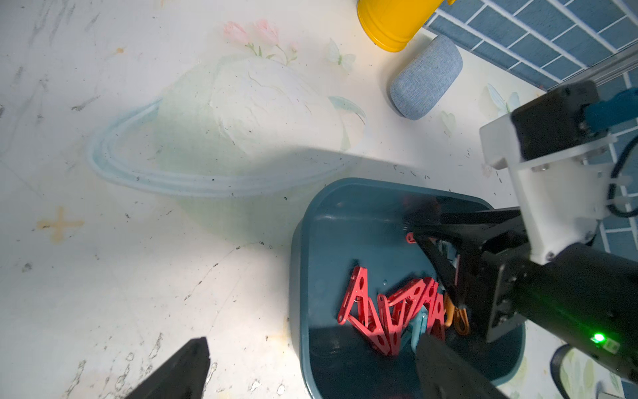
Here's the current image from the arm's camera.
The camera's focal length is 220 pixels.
How far left or right of the fingertips is the light blue case at (422,83)? A rough figure will do.
=> 14cm right
how far is the light blue case at (422,83) off the gripper line vertically in the hand cam
A rough figure will do.
=> 10cm up
